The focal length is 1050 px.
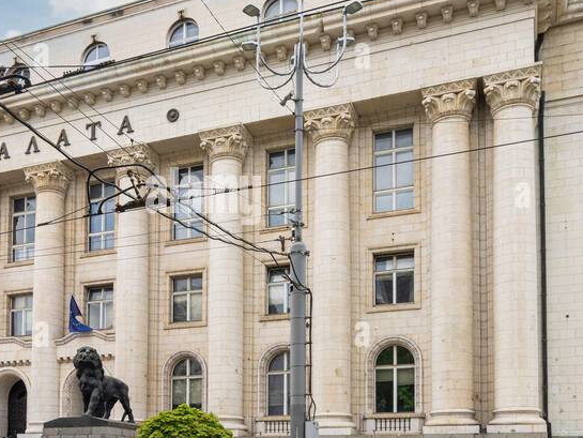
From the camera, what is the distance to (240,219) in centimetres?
3915

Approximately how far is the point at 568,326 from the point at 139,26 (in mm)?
20619

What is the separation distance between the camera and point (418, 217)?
36600mm

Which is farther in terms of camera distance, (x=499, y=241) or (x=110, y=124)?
(x=110, y=124)

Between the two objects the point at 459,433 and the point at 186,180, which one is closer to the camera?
the point at 459,433

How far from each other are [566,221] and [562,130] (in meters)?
3.05

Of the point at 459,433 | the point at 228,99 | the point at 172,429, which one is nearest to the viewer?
the point at 172,429

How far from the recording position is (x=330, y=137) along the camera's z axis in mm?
37393

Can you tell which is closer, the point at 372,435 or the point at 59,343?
the point at 372,435

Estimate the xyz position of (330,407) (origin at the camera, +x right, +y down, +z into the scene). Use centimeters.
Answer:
(127, 632, 3542)

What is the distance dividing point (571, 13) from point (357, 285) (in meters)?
11.5

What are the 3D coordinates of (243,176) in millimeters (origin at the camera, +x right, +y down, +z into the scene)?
(-1821, -1598, 39479)

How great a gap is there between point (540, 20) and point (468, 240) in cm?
776

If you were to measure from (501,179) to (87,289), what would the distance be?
17.6 meters

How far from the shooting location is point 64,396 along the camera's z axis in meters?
41.2

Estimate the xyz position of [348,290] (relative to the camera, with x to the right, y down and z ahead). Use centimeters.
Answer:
(193, 247, 3646)

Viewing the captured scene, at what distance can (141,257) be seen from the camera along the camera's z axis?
40.4m

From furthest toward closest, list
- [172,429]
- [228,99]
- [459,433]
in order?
[228,99]
[459,433]
[172,429]

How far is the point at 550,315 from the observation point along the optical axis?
35072mm

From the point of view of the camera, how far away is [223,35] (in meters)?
36.8

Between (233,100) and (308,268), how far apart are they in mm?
6898

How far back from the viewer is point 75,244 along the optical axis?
4298cm

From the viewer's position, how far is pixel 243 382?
125 feet
